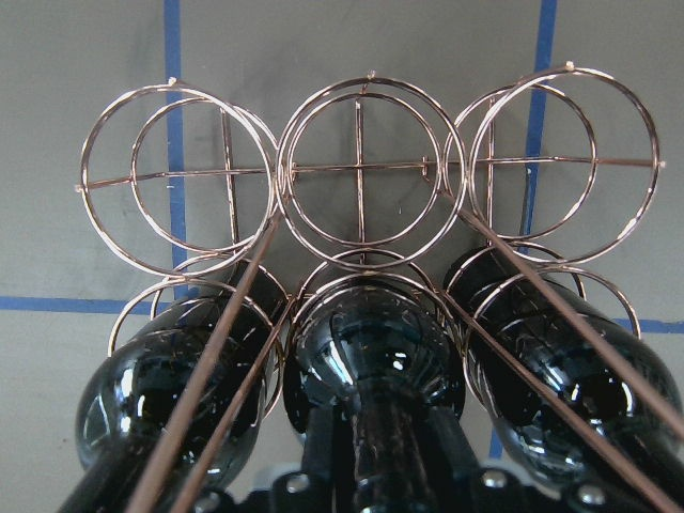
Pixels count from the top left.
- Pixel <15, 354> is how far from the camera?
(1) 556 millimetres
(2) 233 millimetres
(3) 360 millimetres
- 3
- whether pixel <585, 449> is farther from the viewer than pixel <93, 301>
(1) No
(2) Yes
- 1
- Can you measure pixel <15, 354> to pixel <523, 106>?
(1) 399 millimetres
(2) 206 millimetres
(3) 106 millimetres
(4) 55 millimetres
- 1
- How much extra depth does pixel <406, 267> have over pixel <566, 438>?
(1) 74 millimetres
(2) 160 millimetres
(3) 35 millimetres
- 2
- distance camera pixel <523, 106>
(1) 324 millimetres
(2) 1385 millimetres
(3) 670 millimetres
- 1
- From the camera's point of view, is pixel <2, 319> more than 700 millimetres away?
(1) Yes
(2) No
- 2
